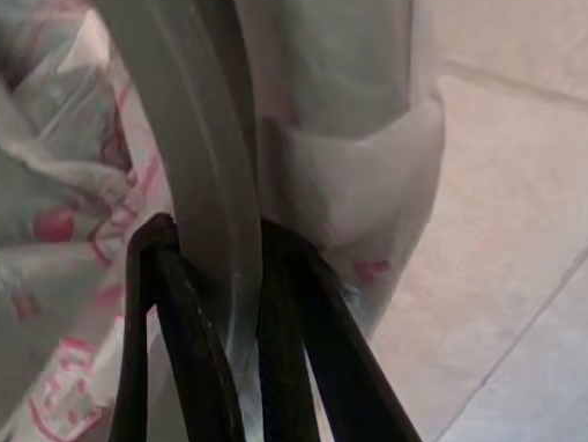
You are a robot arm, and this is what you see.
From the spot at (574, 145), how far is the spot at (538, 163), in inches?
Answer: 0.7 inches
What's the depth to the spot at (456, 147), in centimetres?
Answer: 41.0 centimetres
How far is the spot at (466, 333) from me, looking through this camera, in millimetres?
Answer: 503 millimetres
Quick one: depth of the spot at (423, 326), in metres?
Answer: 0.506 metres
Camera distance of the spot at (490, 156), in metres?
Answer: 0.410 metres
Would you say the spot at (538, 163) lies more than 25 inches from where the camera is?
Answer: no
